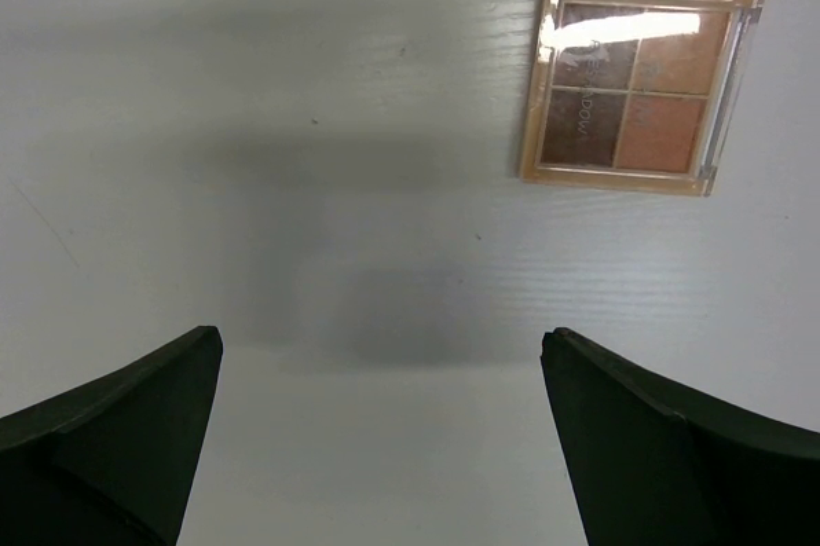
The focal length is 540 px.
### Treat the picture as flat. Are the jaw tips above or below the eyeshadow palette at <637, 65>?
The jaw tips appear below the eyeshadow palette at <637, 65> in the picture.

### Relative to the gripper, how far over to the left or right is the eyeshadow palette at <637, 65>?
Should be 9 cm right.

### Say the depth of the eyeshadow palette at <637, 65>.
About 18 cm.

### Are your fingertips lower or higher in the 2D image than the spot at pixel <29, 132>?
In the 2D image, the fingertips appear lower than the spot at pixel <29, 132>.

